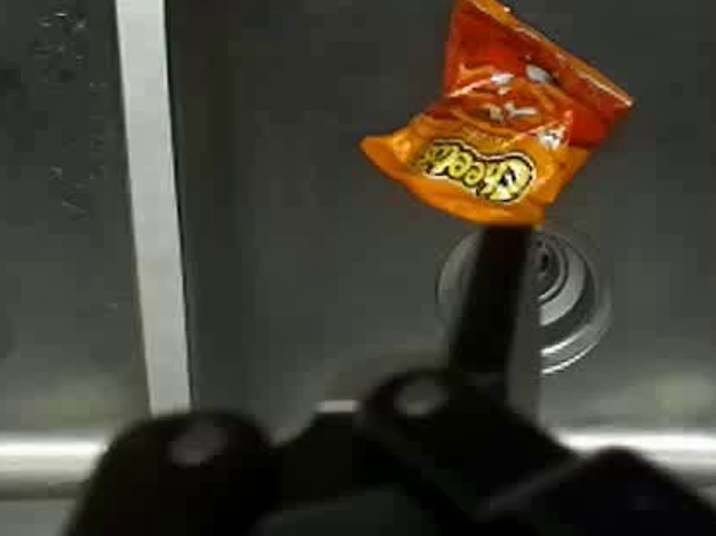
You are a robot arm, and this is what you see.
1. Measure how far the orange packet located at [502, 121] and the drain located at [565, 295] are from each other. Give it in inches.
5.3 in
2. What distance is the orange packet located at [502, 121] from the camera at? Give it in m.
0.741 m
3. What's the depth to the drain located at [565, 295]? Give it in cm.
81.1 cm
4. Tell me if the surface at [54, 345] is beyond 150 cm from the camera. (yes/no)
No
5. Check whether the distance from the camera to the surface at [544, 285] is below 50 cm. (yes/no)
No
